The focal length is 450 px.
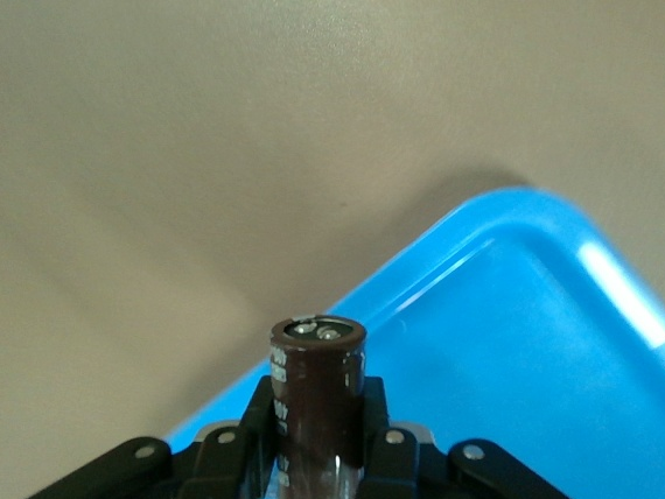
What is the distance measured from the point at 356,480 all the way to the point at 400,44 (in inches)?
6.94

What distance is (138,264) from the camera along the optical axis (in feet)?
0.828

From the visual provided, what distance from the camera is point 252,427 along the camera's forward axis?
0.128 m

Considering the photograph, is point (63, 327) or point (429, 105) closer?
point (429, 105)

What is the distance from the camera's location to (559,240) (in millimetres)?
171

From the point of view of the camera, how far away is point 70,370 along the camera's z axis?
27.6 cm

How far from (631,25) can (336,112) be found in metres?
0.128

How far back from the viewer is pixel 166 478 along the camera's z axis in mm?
111

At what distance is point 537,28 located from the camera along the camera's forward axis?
18.7cm

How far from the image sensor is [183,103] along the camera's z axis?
0.755ft

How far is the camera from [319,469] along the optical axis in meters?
0.131

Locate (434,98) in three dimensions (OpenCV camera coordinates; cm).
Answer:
(4.6, -6.8, 20.2)

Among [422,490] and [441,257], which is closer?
[422,490]

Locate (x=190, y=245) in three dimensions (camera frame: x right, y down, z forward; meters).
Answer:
(-0.075, -0.002, 0.243)

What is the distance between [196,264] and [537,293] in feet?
0.564

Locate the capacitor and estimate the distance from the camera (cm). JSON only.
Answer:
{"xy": [317, 394], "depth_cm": 12.8}

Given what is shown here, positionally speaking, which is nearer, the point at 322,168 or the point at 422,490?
the point at 422,490

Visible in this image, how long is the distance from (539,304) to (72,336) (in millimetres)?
259
